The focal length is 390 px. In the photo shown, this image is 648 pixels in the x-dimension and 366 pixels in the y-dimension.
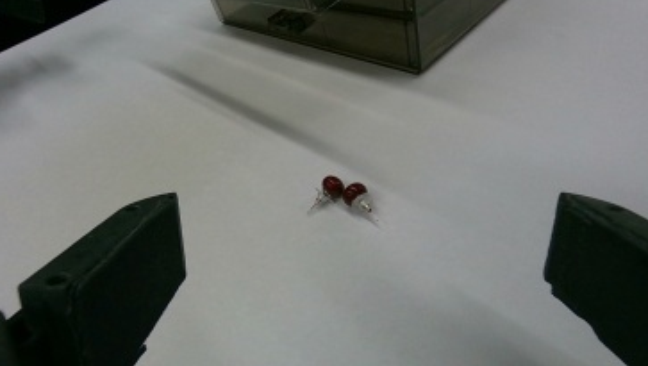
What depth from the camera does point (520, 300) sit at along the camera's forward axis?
0.420 ft

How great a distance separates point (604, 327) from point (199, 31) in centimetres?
40.0

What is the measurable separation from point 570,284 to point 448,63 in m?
0.180

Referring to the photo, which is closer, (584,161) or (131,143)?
(584,161)

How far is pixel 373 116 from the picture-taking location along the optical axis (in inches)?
8.55

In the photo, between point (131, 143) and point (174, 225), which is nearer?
point (174, 225)

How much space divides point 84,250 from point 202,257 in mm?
115

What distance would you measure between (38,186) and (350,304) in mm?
236

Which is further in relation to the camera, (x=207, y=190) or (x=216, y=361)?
(x=207, y=190)

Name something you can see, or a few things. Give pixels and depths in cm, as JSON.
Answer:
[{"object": "earrings", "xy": [343, 191], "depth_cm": 17.6}]

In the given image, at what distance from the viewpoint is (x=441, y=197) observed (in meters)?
0.166

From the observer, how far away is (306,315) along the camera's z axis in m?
0.145

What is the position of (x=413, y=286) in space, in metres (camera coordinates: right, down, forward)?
(0.033, 0.038, 0.142)

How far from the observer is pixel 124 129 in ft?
0.930

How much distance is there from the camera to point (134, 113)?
0.297 meters

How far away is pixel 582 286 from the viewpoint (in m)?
0.080

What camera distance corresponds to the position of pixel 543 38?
227 millimetres

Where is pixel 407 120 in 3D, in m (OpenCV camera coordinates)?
(0.045, -0.033, 0.207)
